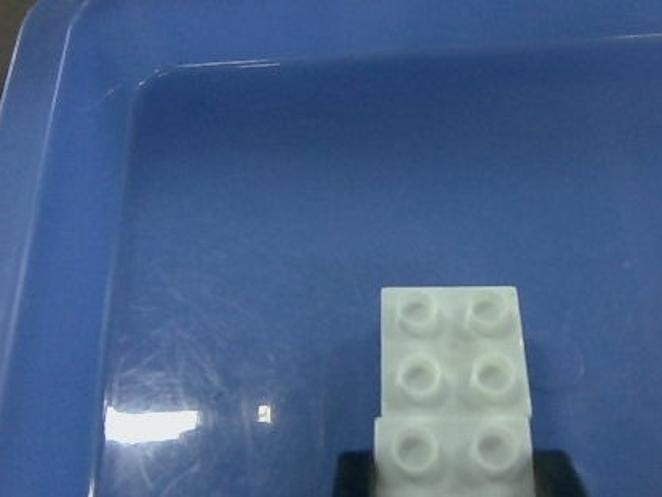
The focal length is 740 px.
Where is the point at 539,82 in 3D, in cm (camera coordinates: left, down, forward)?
(-6.8, -5.5, 23.8)

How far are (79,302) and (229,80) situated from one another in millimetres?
90

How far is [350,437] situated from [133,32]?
0.471 feet

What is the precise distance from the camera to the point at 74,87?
215mm

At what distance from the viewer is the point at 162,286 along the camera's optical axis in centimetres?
20.3

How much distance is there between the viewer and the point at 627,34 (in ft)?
0.811

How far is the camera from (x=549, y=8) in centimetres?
24.0

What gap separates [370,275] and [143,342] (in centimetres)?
6.0

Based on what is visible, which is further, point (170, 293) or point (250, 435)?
point (170, 293)

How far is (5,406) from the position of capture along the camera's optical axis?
15.9cm

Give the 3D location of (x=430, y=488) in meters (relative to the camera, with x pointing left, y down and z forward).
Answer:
(-0.020, 0.047, 0.146)

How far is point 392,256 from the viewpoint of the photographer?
0.204m

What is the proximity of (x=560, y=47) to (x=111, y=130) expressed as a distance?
14.9 cm

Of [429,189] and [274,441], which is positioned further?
[429,189]

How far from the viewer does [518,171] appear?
0.713 feet

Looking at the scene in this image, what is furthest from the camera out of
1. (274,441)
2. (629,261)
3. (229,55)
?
(229,55)

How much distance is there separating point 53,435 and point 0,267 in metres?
0.039

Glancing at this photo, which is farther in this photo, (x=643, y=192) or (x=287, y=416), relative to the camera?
(x=643, y=192)

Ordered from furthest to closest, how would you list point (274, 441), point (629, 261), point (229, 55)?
point (229, 55), point (629, 261), point (274, 441)

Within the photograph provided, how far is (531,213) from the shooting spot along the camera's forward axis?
20.9cm

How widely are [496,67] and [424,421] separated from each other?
13.6 centimetres

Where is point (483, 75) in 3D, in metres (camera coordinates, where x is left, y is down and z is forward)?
(-0.050, -0.057, 0.240)

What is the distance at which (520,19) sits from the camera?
0.242 meters
